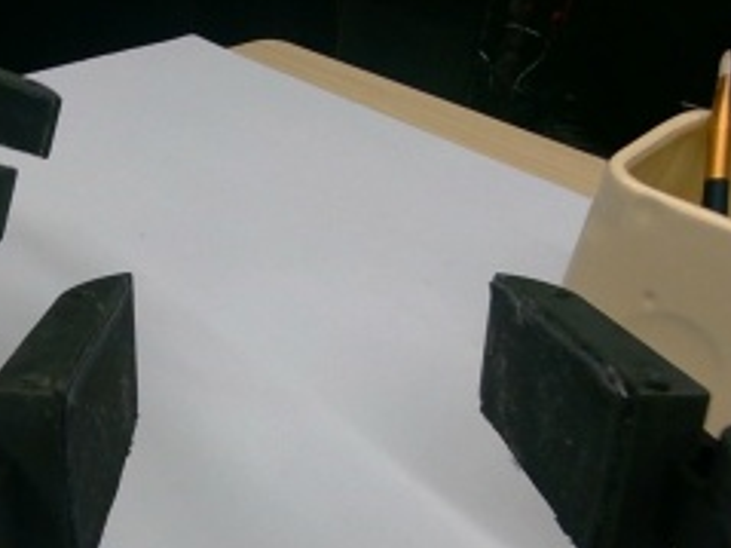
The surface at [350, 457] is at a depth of 246 mm.
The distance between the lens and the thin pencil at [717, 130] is 245 mm.
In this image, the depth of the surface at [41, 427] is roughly 62 mm.
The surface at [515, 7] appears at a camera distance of 1928 mm.
